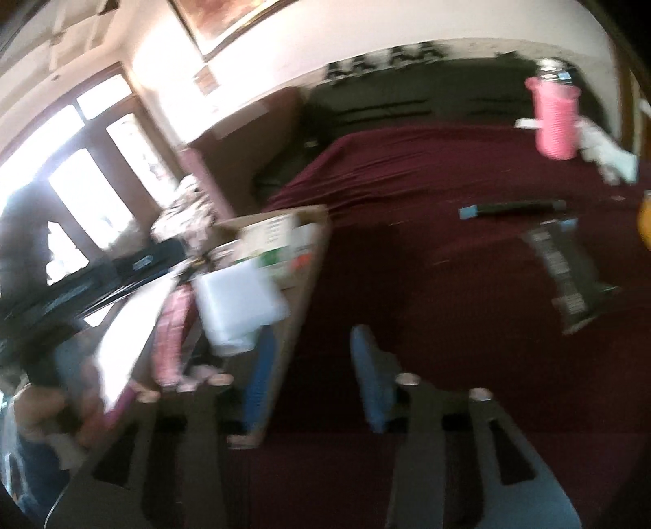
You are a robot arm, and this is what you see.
The direct distance between the surface at [450, 213] and the surface at [336, 141] works out to 16.4in.
From the surface at [356, 82] to the surface at [276, 93] it is 23.6in.
The real-world distance between the surface at [163, 229] and the surface at [142, 431] is approximately 97.9in.
Of the surface at [276, 93] and the surface at [356, 82], nearest the camera position is the surface at [356, 82].
The surface at [370, 474] has a depth from the camera of 5.1in.
The surface at [336, 141] is at a depth of 22.9in.
The surface at [163, 229] sits 81.7in from the camera.
